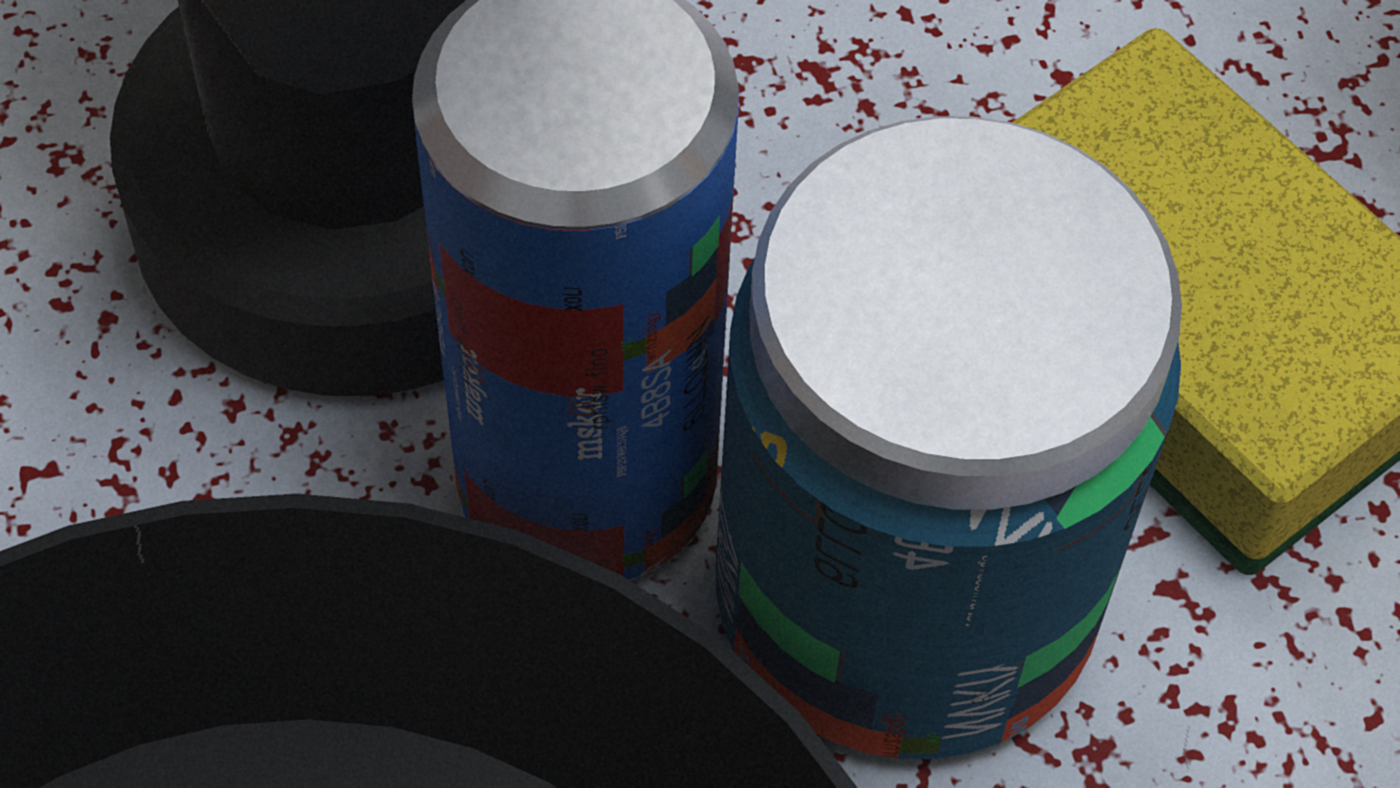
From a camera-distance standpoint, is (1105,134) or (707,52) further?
(1105,134)

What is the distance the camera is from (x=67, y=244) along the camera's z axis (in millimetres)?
571

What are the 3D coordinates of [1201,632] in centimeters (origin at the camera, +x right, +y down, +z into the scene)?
(10.0, 4.7, 53.0)

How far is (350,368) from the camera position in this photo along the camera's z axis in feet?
1.769

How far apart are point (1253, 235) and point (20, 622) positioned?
253 millimetres

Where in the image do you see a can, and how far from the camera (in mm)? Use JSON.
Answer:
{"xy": [581, 265], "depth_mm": 428}

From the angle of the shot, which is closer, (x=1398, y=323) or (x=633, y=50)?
(x=633, y=50)

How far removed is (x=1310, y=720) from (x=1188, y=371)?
0.237ft

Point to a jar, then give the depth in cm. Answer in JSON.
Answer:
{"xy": [940, 430], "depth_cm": 42.1}

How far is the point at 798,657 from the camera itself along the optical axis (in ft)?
1.603

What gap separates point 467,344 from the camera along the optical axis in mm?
464

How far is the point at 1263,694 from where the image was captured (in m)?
0.523

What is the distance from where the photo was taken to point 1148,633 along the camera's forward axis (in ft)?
1.736

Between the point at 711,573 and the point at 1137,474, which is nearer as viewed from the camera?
the point at 1137,474

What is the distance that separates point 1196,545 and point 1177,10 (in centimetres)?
13.9

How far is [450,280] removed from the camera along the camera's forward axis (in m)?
0.452

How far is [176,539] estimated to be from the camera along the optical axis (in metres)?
0.489

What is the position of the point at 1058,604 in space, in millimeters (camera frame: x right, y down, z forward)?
(62, 37, 463)

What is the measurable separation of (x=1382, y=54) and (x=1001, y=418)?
228 mm
